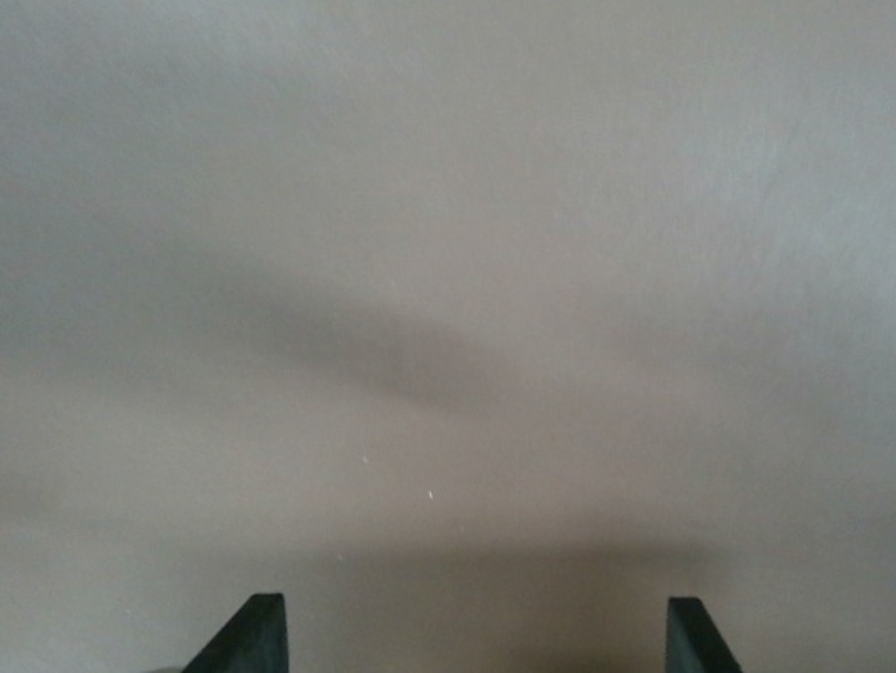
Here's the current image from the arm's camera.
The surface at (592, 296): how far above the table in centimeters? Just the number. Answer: 0.0
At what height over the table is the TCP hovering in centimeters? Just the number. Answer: 14.6
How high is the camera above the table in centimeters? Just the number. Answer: 27.9
